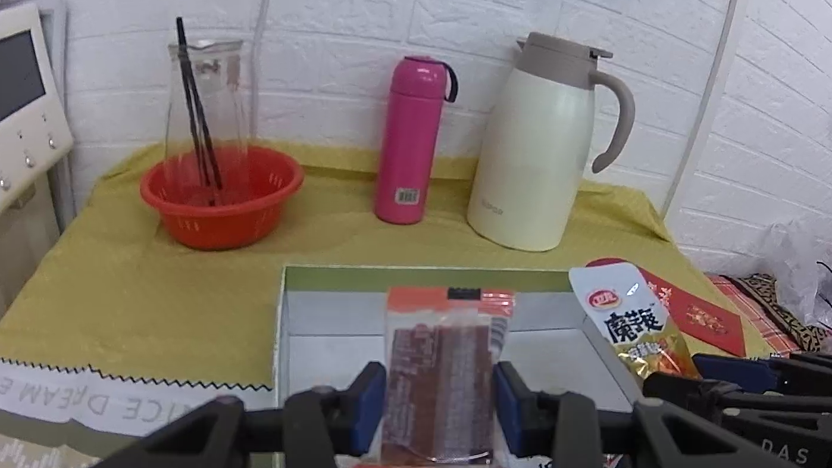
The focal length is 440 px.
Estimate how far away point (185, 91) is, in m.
0.344
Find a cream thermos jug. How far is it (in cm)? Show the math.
Position in the image: (535, 148)
Edges: (488, 122), (605, 167)
Apparent size = √((605 − 488)² + (167 − 122)²) = 125 px
Real size ≈ 15.0 cm
Depth = focal length × real size / apparent size = 440 × 15.0 / 125 = 52.8 cm
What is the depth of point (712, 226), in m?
0.776
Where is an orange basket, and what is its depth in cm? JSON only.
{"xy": [231, 226], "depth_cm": 39.8}
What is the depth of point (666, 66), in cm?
57.6
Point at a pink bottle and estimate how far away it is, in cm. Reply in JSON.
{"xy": [416, 91], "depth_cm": 46.5}
